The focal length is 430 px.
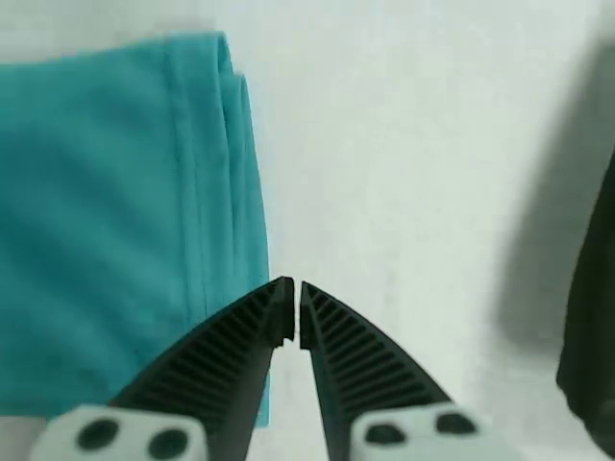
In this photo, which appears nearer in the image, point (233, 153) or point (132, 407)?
point (132, 407)

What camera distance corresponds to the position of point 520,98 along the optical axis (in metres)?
0.17

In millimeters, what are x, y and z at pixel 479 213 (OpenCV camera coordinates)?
(68, -7, 181)

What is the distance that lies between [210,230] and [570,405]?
0.15 meters

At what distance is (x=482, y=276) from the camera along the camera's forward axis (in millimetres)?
184

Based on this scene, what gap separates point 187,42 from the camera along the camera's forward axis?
0.542 ft

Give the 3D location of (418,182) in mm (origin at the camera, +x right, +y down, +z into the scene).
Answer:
(42, -20, 180)

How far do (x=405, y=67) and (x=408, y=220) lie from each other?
2.43 inches

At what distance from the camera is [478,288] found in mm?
184

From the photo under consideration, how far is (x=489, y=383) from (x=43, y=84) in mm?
220

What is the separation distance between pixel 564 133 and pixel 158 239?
169 millimetres

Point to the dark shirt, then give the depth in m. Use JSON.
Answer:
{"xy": [591, 327], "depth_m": 0.149}

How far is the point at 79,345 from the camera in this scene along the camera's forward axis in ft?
0.58

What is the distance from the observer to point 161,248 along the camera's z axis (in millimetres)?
174

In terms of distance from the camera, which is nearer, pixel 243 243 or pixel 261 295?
pixel 261 295

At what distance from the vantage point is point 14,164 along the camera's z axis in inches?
6.74

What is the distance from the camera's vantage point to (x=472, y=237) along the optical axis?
0.597 ft
